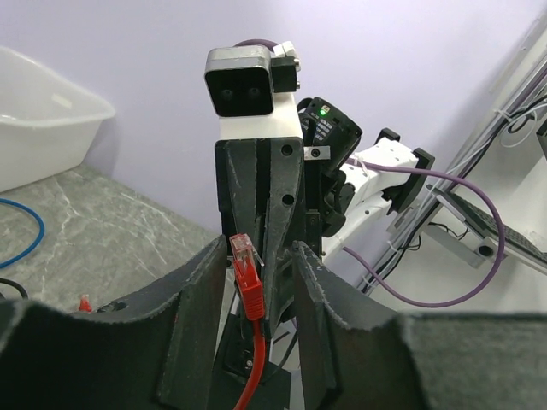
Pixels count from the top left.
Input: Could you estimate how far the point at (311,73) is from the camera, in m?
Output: 0.683m.
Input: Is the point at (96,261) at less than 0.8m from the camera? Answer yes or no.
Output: Yes.
